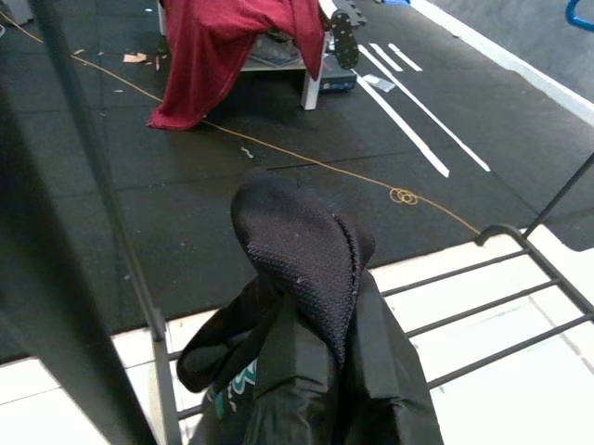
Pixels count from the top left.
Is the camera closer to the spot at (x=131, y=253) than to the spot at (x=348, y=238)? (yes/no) no
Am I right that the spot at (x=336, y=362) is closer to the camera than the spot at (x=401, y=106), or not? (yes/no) yes
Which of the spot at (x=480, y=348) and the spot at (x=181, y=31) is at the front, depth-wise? the spot at (x=480, y=348)
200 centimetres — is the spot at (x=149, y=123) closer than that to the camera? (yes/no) yes
